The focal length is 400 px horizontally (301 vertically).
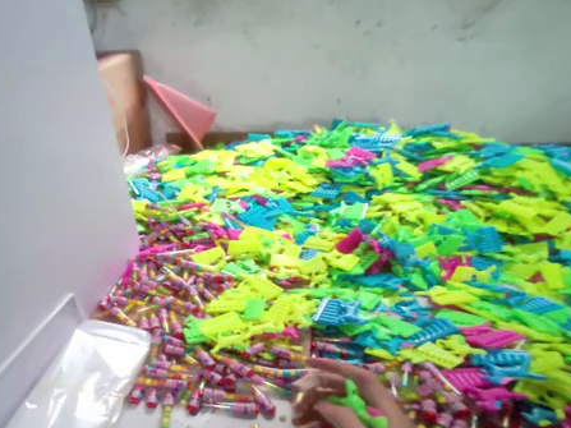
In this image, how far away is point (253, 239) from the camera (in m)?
0.668

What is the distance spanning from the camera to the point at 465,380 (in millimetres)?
458

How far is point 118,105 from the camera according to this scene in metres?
0.897

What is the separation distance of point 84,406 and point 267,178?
0.675 meters

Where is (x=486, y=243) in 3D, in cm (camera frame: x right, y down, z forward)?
(31.2, 7.1, 75.5)

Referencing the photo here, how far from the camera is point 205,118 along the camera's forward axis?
1052 mm

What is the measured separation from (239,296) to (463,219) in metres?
0.453

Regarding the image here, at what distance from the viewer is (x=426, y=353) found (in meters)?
0.494

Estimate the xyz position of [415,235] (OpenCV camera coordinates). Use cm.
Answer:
(21.1, 5.4, 77.3)

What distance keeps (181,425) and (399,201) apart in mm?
626

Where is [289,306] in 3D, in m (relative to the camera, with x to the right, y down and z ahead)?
(0.004, 0.159, 0.522)

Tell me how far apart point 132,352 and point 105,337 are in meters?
0.043

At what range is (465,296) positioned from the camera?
2.021 feet

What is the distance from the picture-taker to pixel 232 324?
0.469 metres

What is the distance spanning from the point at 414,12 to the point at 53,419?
120.0 cm

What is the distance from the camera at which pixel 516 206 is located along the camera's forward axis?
792mm

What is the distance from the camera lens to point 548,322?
585 millimetres
